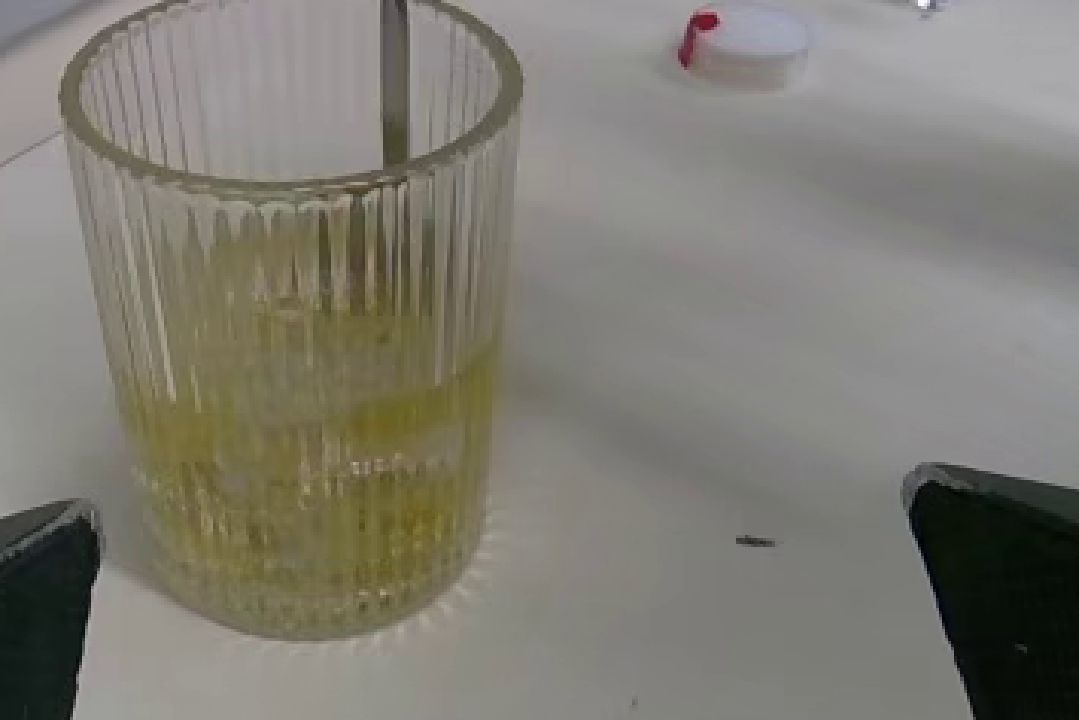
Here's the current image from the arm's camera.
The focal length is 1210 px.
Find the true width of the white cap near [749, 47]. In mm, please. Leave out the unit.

40

